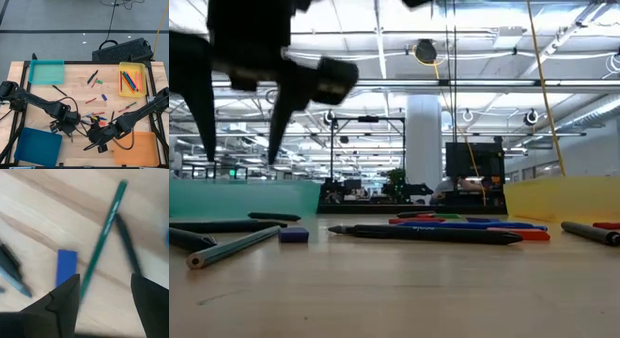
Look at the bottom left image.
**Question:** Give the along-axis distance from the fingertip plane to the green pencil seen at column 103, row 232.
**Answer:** approximately 6.1 cm

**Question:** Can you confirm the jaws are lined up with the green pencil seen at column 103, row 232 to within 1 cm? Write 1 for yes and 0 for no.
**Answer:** 0

